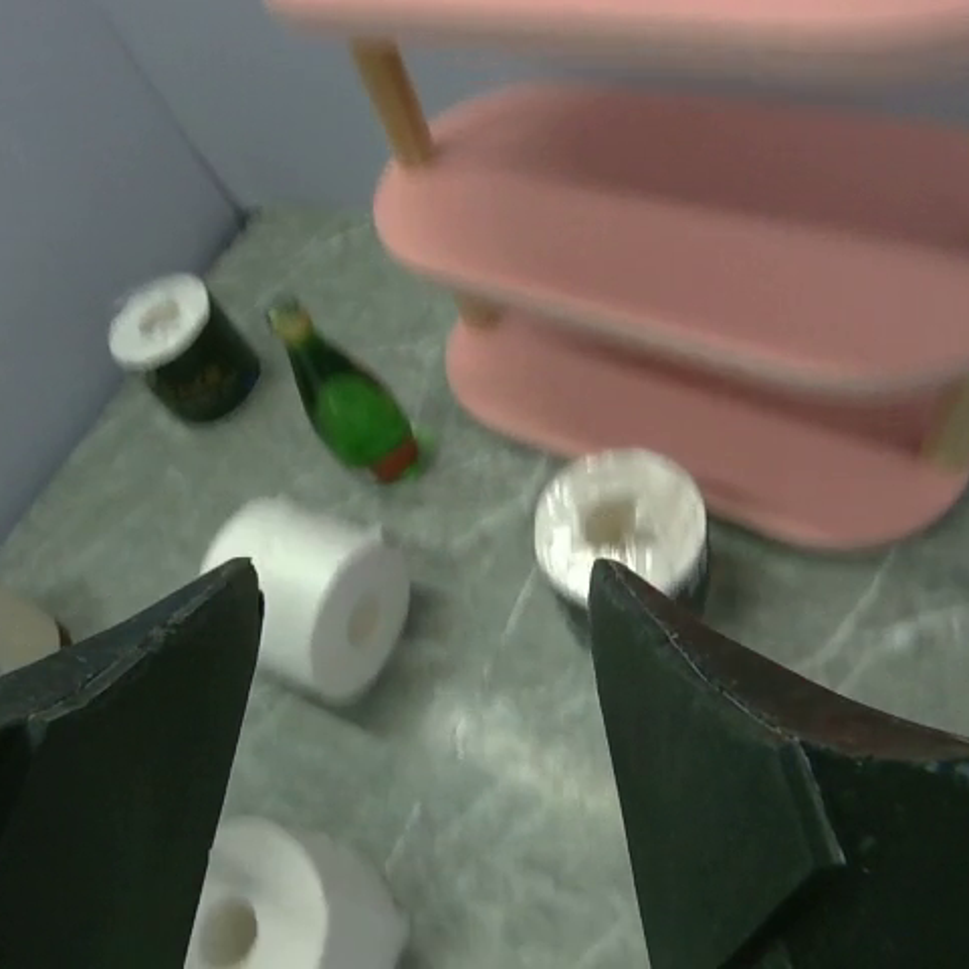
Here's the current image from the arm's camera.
<question>Image-space vertical direction needed to move the green bottle onto the white paper-towel roll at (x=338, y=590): up or down? Format: JSON</question>
<answer>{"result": "down"}</answer>
<question>which way do i move the gripper sideways to line up with the green bottle? Format: JSON</question>
<answer>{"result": "left"}</answer>
<question>After a forward step of 50 cm, would the gripper's fingertips sit short of the green bottle? Format: JSON</question>
<answer>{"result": false}</answer>
<question>Tell me if the gripper is on the right or left side of the white paper-towel roll as shown in the photo. Format: JSON</question>
<answer>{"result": "right"}</answer>
